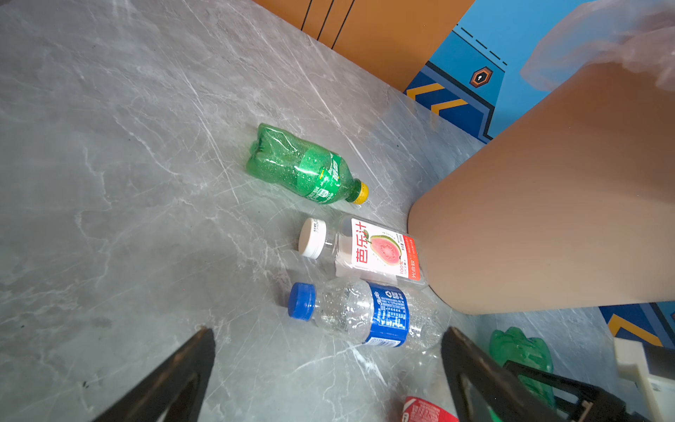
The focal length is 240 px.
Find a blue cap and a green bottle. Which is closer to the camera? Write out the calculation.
Blue cap: pixel (303, 292), depth ≈ 21.5 cm
Green bottle: pixel (289, 161), depth ≈ 25.2 cm
Comparison: 21.5 < 25.2
Closer: blue cap
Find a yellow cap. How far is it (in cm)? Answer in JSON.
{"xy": [362, 198], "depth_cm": 32.5}
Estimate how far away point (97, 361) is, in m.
0.167
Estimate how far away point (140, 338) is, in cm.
18.1
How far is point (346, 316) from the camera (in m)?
0.211
